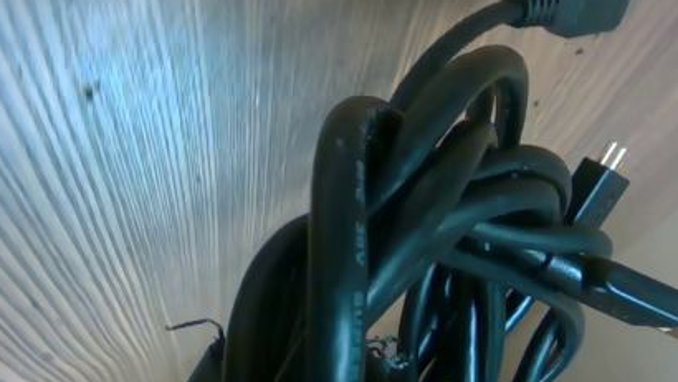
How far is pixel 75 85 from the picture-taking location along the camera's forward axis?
0.168 meters

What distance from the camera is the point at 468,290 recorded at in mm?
136

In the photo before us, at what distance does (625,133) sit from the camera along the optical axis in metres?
0.373

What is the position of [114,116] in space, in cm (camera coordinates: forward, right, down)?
(18.7, -8.1, -2.7)

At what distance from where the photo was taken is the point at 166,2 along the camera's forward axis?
0.157m

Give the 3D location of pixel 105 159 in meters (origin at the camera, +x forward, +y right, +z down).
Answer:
(0.203, -0.092, -0.012)

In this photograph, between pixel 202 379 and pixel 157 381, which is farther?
pixel 157 381

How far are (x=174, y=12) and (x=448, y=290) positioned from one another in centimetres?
11.5

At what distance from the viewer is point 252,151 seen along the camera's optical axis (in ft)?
0.770

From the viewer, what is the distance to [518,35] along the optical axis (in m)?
0.239

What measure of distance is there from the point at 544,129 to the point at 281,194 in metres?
0.161

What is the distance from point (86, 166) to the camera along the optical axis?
202mm

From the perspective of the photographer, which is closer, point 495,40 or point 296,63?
point 296,63

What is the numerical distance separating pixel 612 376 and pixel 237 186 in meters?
0.654

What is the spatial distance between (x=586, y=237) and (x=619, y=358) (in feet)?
2.168

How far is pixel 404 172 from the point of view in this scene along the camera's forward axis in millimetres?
89

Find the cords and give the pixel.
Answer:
(419,217)

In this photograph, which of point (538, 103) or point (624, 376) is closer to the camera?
point (538, 103)
